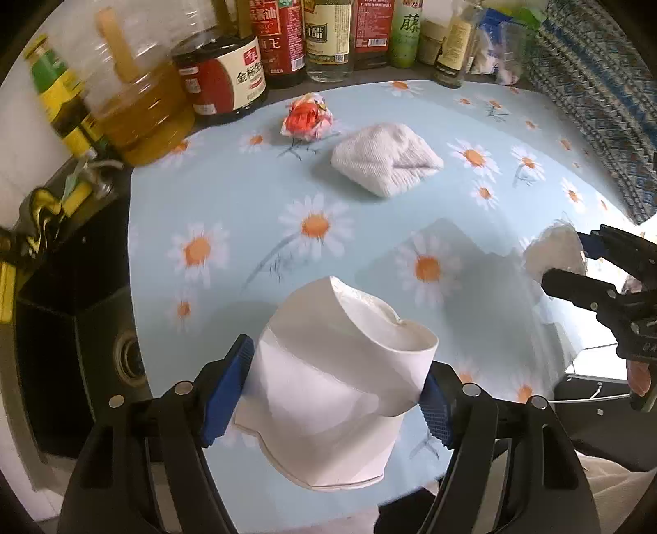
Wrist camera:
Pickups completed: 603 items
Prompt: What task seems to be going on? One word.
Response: Tidying

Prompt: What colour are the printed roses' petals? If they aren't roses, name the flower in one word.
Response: Daisies

Prompt: is the crushed white paper cup at (x=340, y=382) further away than 70 mm from cam
Format: JSON
Response: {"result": true}

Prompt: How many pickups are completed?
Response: 603 items have been picked up.

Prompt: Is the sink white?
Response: No, the sink is black.

